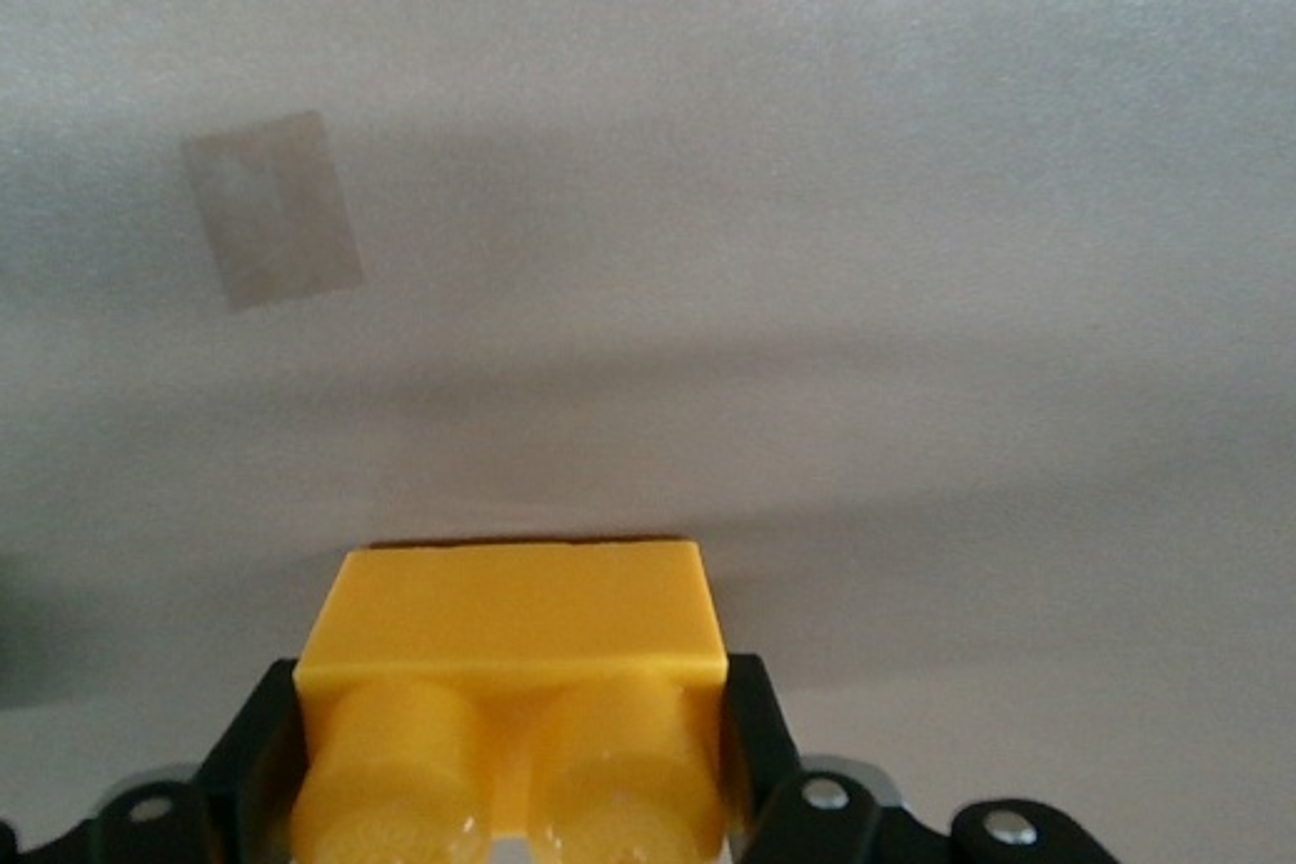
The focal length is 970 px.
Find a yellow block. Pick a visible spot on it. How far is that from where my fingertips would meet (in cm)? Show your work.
Where the fingertips would meet: at (518, 698), depth ≈ 16.4 cm
Yellow block: at (525, 690), depth ≈ 14.0 cm
Forward = object depth − fingertip depth = 14.0 − 16.4 = -2.4 cm
Right of the fingertips ≈ 0.2 cm
Down from the fingertips ≈ -1.0 cm
Distance = √(forward² + right² + down²) = √((-2.4)² + 0.2² + (-1.0)²) = 2.6 cm
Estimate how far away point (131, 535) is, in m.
0.177
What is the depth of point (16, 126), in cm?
15.9
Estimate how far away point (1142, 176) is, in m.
0.165
